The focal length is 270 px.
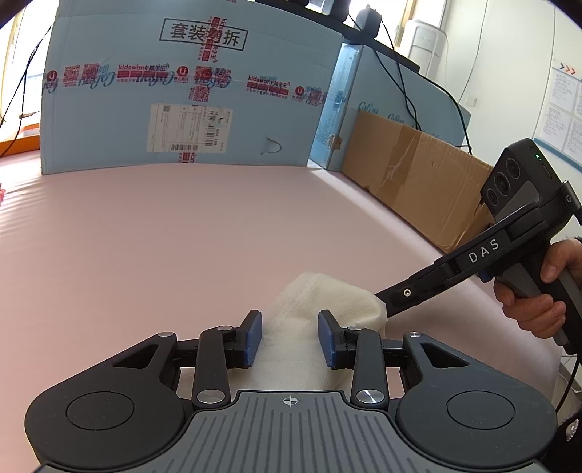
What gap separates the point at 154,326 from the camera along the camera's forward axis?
149 millimetres

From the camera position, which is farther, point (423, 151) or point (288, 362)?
point (423, 151)

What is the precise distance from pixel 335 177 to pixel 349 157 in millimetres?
55

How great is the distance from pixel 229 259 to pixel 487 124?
232.8 cm

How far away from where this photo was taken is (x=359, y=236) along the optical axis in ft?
1.047

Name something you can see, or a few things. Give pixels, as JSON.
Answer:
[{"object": "folded shopping bag", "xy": [320, 309]}]

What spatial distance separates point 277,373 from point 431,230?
32.0 centimetres

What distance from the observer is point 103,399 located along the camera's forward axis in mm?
49

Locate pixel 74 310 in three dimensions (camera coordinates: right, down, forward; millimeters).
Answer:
(-144, 39, 134)

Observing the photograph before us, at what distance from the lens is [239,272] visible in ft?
0.702

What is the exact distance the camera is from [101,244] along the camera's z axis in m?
0.193

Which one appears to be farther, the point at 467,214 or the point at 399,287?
the point at 467,214

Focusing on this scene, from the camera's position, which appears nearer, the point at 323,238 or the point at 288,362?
the point at 288,362

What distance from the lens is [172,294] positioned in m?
0.175

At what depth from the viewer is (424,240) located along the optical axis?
367 mm

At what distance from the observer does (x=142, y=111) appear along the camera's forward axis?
30.3 cm

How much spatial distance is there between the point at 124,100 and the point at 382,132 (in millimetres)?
414

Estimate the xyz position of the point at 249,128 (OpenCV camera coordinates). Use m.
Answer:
(-0.069, -0.200, 0.406)
